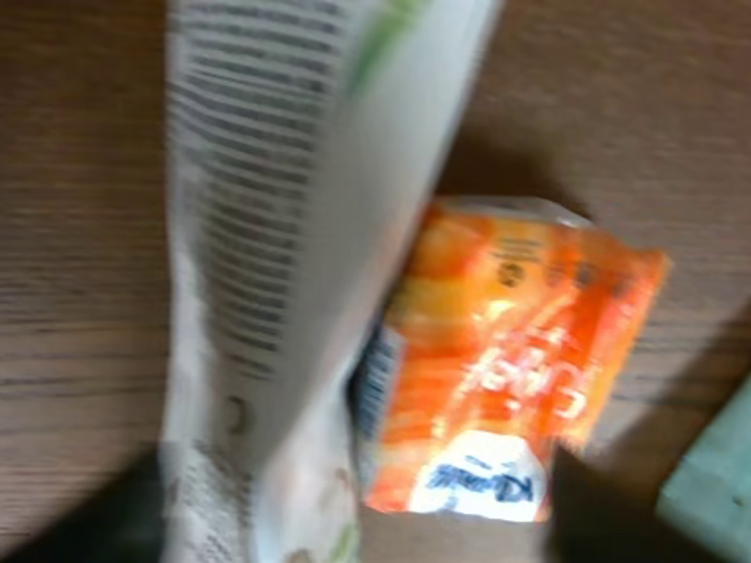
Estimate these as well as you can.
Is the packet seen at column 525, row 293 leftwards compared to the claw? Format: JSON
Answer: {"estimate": false}
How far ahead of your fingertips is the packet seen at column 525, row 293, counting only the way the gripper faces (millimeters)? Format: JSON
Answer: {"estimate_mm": 11}
